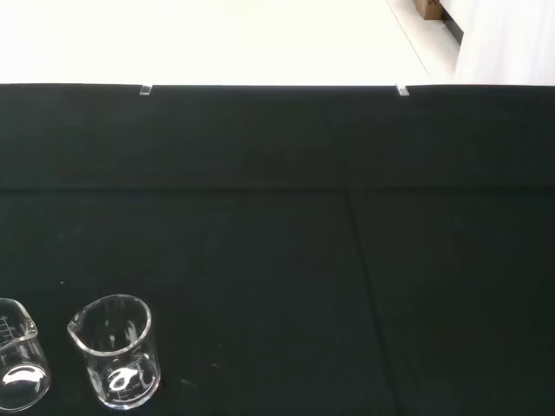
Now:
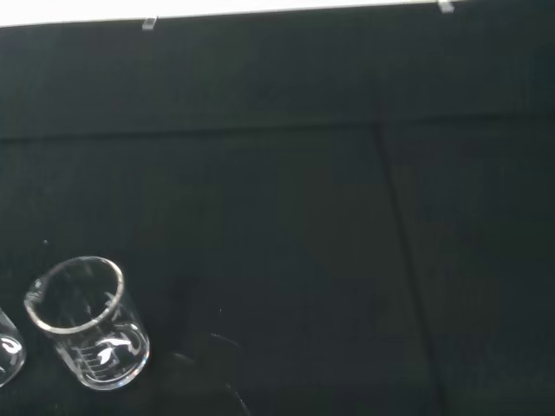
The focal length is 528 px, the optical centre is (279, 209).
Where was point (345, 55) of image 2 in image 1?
[317, 130]
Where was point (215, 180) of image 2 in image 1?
[210, 233]
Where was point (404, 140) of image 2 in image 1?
[367, 206]
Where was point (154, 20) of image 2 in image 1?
[150, 88]
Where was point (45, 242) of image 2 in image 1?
[62, 283]
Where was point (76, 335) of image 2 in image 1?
[112, 359]
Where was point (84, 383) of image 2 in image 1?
[105, 403]
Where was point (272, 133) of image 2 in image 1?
[257, 194]
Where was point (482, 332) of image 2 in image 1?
[431, 364]
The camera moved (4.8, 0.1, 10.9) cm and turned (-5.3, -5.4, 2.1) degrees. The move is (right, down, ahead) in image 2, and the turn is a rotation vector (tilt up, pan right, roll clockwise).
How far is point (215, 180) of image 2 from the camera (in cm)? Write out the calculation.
Same point in image 1: (210, 233)
Lens distortion: small
With the camera's turn undone = (210, 233) rotated by (5.3, 5.4, -2.1) degrees = (260, 186)
Disparity in x = 260 - 215 = 45 px
Pixels from centre = 260 - 279 = -19 px
Depth = (focal length × move right - pixels from centre × move ahead) / disparity = (528 × 4.8 - (-19) × 10.9) / 45 = (2534.4 - (-207.1)) / 45 = 2741.5 / 45 = 60.9 cm
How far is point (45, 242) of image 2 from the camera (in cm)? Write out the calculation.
Same point in image 1: (62, 283)
Lens distortion: small
With the camera's turn undone = (62, 283) rotated by (5.3, 5.4, -2.1) degrees = (122, 239)
Disparity in x = 122 - 45 = 77 px
Pixels from centre = 122 - 279 = -157 px
Depth = (focal length × move right - pixels from centre × move ahead) / disparity = (528 × 4.8 - (-157) × 10.9) / 77 = (2534.4 - (-1711.3)) / 77 = 4245.7 / 77 = 55.1 cm
